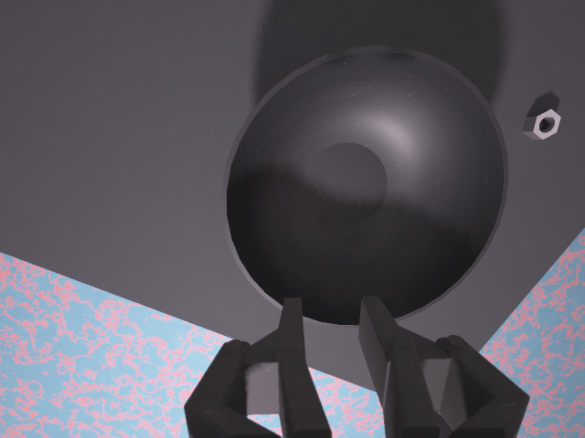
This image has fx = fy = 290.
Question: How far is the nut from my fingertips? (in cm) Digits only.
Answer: 24.4

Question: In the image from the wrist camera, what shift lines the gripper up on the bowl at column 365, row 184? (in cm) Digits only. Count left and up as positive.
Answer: (-4.6, 2.2)

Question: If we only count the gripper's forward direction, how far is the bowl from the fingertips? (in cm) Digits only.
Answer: 13.5

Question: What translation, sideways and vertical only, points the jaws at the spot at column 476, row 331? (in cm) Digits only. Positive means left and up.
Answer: (-17.2, -13.0)

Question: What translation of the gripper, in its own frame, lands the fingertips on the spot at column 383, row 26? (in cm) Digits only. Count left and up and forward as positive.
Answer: (-5.1, 13.2, 14.1)

